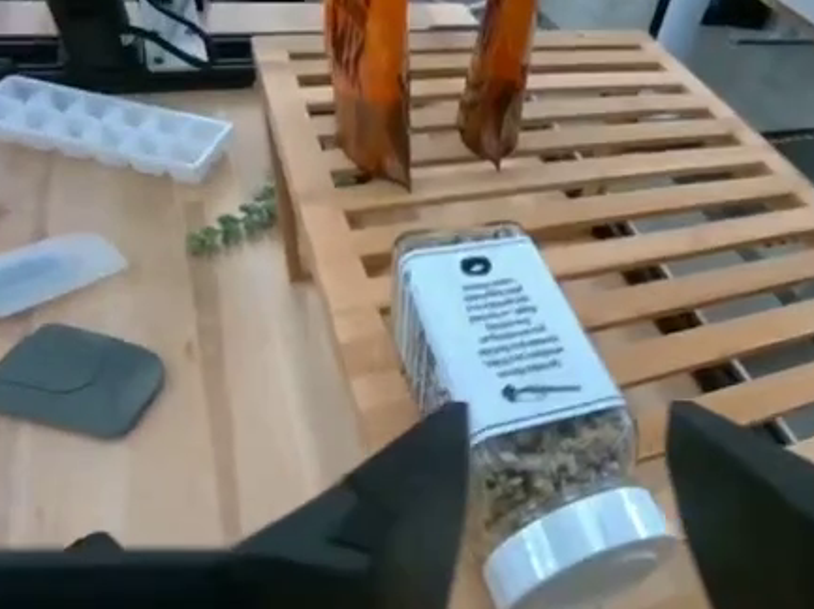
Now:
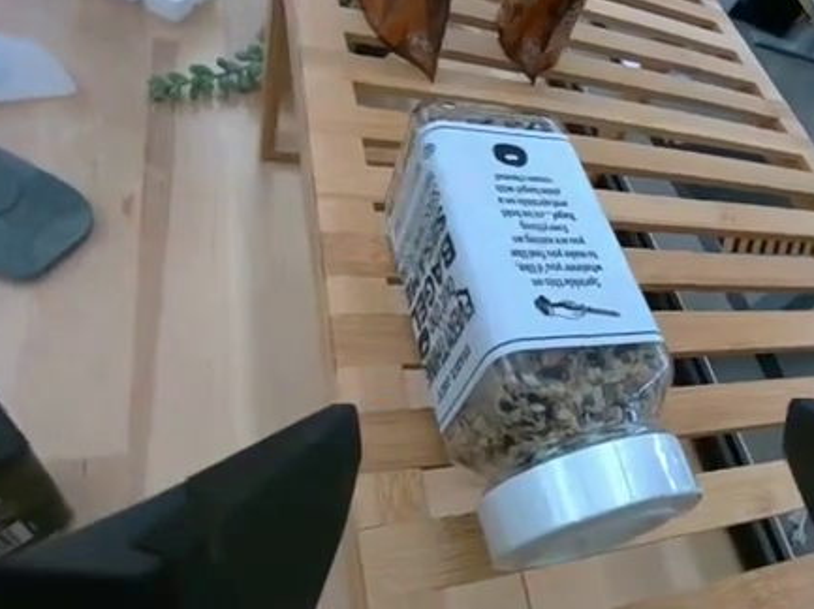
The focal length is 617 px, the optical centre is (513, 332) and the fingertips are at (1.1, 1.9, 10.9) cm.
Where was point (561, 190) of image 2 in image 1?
[522, 286]
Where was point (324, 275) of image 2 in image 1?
[348, 378]
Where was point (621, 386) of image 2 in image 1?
[590, 450]
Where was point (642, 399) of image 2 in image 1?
[611, 452]
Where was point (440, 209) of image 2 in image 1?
[421, 325]
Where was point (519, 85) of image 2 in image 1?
[486, 173]
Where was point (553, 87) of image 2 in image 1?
[519, 162]
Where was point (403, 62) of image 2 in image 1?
[382, 183]
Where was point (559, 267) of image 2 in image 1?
[522, 357]
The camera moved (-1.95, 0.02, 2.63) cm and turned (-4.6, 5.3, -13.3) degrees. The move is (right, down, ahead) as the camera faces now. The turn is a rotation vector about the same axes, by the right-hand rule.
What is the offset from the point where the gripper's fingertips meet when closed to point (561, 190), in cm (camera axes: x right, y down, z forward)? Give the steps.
In image 1: (522, 286)
Lens distortion: small
With the camera's turn undone = (522, 286) rotated by (4.6, -5.3, 13.3) degrees = (481, 233)
Shift in x = 481 - 561 = -80 px
Pixels from centre = 481 - 513 = -32 px
Depth = (focal length * move right - pixels from centre * move ahead) / shift = (617 * (-1.95) - (-32) * 2.63) / (-80) = (-1203.15 - (-84.16)) / (-80) = -1118.99 / (-80) = 14.0 cm
Right of the camera = (x - centre x) * depth / focal length = (561 - 513) * 14.0 / 617 = 1.1 cm
Down from the camera = (y - centre y) * depth / focal length = (190 - 332) * 14.0 / 617 = -3.2 cm
From the fingertips = (right, down, depth) - fingertips = (1.1, -3.2, 14.0) - (1.1, 1.9, 10.9) = (0.0, -5.1, 3.1) cm
Between the fingers? no
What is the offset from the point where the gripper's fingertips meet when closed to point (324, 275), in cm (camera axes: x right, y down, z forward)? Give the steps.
In image 1: (348, 378)
Lens distortion: small
With the camera's turn undone = (348, 378) rotated by (4.6, -5.3, 13.3) degrees = (285, 282)
Shift in x = 285 - 324 = -39 px
Pixels from centre = 285 - 513 = -228 px
Depth = (focal length * move right - pixels from centre * move ahead) / shift = (617 * (-1.95) - (-228) * 2.63) / (-39) = (-1203.15 - (-599.64)) / (-39) = -603.51 / (-39) = 15.5 cm
Right of the camera = (x - centre x) * depth / focal length = (324 - 513) * 15.5 / 617 = -4.7 cm
Down from the camera = (y - centre y) * depth / focal length = (275 - 332) * 15.5 / 617 = -1.4 cm
From the fingertips = (right, down, depth) - fingertips = (-4.7, -1.4, 15.5) - (1.1, 1.9, 10.9) = (-5.8, -3.3, 4.6) cm
Between the fingers? no
